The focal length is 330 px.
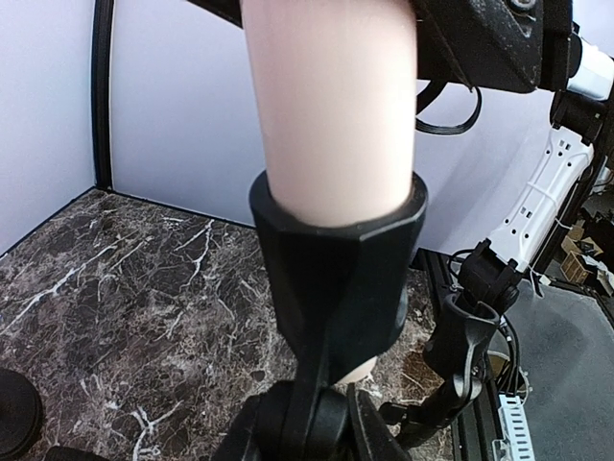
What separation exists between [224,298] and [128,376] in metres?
0.17

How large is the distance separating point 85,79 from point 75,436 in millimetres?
631

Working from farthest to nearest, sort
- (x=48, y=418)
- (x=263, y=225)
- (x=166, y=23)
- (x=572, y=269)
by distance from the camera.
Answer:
1. (x=572, y=269)
2. (x=166, y=23)
3. (x=48, y=418)
4. (x=263, y=225)

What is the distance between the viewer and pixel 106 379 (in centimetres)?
29.7

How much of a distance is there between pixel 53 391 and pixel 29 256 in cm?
26.3

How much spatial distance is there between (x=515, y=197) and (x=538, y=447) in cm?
46.1

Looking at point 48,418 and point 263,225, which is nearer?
point 263,225

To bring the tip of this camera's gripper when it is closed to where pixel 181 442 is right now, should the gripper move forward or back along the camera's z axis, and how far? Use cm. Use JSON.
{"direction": "forward", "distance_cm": 17.2}

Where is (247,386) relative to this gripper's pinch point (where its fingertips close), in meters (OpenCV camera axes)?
(-0.060, 0.117, 0.243)

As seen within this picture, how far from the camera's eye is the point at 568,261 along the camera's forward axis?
2.28 meters

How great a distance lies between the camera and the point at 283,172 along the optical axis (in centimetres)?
6.2

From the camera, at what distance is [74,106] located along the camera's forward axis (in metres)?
0.52

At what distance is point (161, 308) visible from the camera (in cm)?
40.3

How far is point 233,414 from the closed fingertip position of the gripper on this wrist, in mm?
26

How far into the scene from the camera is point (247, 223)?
68.6cm

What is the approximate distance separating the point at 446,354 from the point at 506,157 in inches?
19.78

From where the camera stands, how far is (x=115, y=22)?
50.2cm

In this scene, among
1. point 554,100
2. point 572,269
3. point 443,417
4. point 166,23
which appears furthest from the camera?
point 572,269

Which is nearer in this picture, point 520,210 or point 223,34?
point 520,210

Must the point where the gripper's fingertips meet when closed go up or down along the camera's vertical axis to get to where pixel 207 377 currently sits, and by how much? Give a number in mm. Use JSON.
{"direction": "down", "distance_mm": 109}

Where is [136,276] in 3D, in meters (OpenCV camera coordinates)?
(-0.239, 0.065, 0.442)

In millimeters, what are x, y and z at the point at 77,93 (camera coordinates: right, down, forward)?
(-445, -276, 516)

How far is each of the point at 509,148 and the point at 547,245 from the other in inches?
9.52

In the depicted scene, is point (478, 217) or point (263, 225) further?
point (478, 217)

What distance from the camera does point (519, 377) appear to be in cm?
38.6

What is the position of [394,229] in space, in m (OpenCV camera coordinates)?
(0.019, -0.001, 0.064)

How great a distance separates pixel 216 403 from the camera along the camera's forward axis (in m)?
0.31
